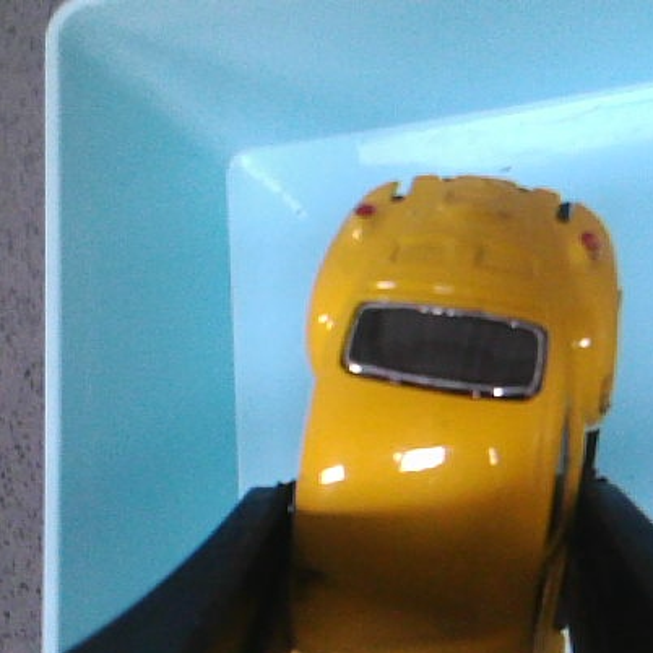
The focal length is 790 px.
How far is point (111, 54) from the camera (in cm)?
25.7
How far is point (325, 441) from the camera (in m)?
0.107
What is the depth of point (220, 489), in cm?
29.6
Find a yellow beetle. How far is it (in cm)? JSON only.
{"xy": [467, 299], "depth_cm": 10.8}
